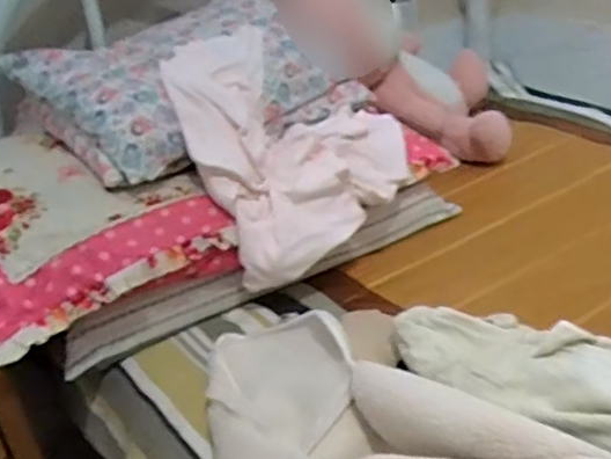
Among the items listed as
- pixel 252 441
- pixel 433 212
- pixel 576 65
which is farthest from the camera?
pixel 576 65

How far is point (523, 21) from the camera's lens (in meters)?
1.644

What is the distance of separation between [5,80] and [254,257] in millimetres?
445

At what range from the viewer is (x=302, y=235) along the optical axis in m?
0.910

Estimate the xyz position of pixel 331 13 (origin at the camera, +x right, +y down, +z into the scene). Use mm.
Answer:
(42, -343, 1043)

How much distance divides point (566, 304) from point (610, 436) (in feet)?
1.438

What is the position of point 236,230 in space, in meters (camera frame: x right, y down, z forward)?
(-0.091, 0.001, 0.874)

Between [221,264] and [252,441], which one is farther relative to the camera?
[221,264]

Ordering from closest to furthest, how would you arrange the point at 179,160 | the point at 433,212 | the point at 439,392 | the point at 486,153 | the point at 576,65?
the point at 439,392 → the point at 179,160 → the point at 433,212 → the point at 486,153 → the point at 576,65

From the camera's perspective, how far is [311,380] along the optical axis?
723 mm

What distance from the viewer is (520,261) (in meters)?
1.026

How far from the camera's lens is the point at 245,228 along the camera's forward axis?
2.835 feet

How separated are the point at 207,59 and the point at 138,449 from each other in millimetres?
525

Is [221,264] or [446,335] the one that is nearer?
[446,335]

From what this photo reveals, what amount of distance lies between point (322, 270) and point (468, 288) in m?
0.221

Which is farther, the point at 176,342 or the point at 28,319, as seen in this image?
the point at 176,342

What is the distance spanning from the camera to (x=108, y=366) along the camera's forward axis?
3.046 ft

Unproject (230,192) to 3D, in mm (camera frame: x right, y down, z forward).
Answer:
(-97, -47, 857)

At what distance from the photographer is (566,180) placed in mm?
1259

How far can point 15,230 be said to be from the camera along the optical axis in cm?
82.0

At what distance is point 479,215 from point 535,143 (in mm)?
337

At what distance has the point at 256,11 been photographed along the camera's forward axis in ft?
3.420

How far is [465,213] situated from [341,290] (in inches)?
12.59
